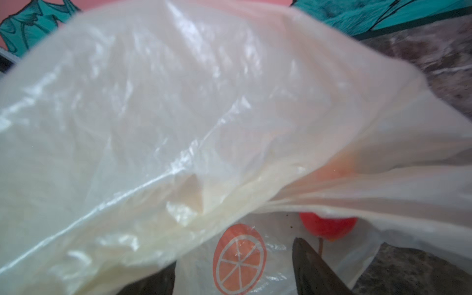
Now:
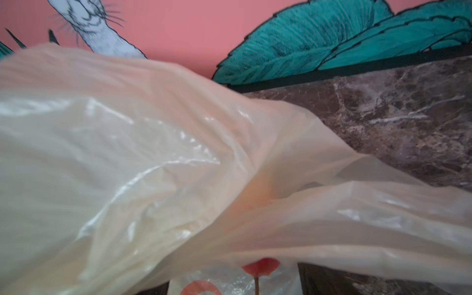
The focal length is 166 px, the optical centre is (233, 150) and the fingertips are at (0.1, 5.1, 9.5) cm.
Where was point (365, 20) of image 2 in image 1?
out of view
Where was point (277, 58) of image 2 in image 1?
[326, 20]
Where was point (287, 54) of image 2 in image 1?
[337, 15]
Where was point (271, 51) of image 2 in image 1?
[320, 13]
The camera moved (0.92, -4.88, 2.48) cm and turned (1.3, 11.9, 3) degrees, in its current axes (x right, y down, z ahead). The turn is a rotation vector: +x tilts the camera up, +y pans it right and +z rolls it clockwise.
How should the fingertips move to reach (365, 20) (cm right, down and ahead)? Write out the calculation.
In image 1: out of view, so can't triangulate
Depth by eye ≈ 17.8 cm
Right of the camera ≈ 14.2 cm
Down from the camera ≈ -13.2 cm
From the fingertips = (right, down, depth) - fingertips = (14.2, -13.2, 17.8) - (0.1, 5.1, 9.5) = (14.1, -18.3, 8.3) cm
Between the fingers? no
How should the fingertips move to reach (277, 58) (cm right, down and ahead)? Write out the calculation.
In image 1: (326, 20)
Lens distortion: small, but non-square pixels can throw off triangulation
Depth by eye ≈ 22.1 cm
Right of the camera ≈ 5.8 cm
Down from the camera ≈ -11.6 cm
From the fingertips = (right, down, depth) - fingertips = (5.8, -11.6, 22.1) - (0.1, 5.1, 9.5) = (5.7, -16.7, 12.6) cm
Between the fingers? no
